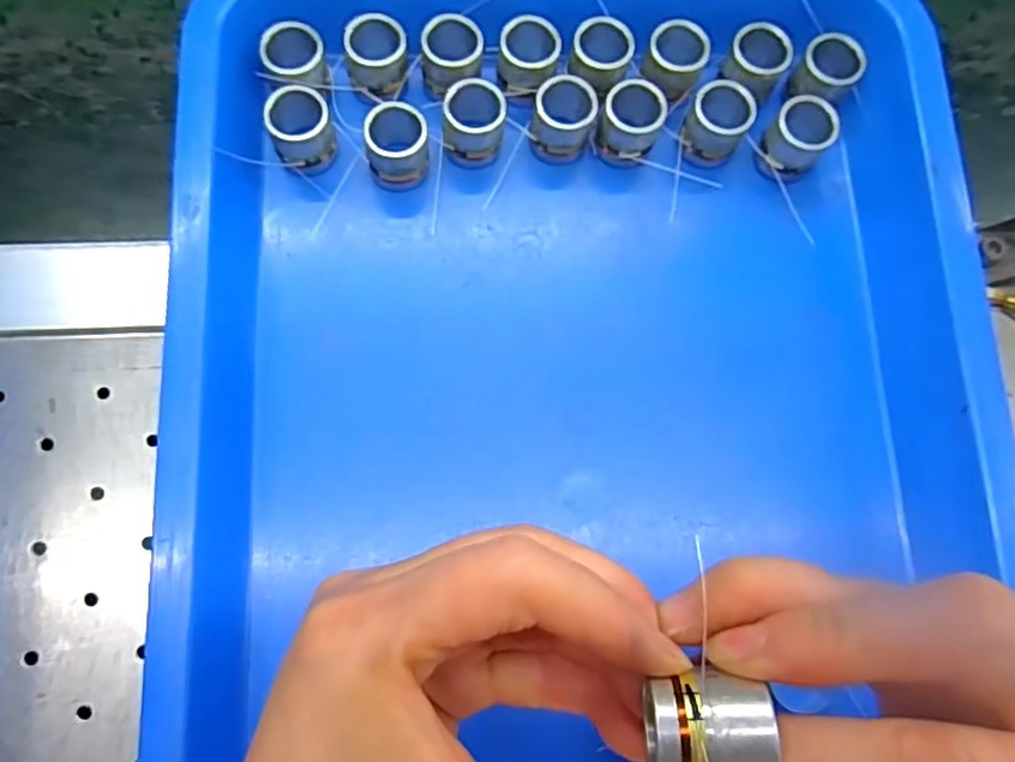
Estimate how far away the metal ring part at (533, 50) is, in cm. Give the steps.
Endpoints: (528, 14), (528, 95)
Real size ≈ 3.3 cm
Size in the image = 95 − 14 = 81 px
Focal length ≈ 680 px
Depth = focal length × real size / size in the image = 680 × 3.3 / 81 = 27.7 cm
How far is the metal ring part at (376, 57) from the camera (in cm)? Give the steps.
Endpoints: (375, 13), (375, 101)
Real size ≈ 3.6 cm
Size in the image = 101 − 13 = 88 px
Depth = focal length × real size / size in the image = 680 × 3.6 / 88 = 27.8 cm
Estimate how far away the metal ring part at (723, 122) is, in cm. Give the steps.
Endpoints: (738, 83), (696, 162)
Real size ≈ 3.7 cm
Size in the image = √((738 − 696)² + (162 − 83)²) = 89 px
Depth = focal length × real size / size in the image = 680 × 3.7 / 89 = 28.3 cm
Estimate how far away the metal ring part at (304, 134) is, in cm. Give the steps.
Endpoints: (300, 84), (300, 173)
Real size ≈ 3.6 cm
Size in the image = 173 − 84 = 89 px
Depth = focal length × real size / size in the image = 680 × 3.6 / 89 = 27.5 cm
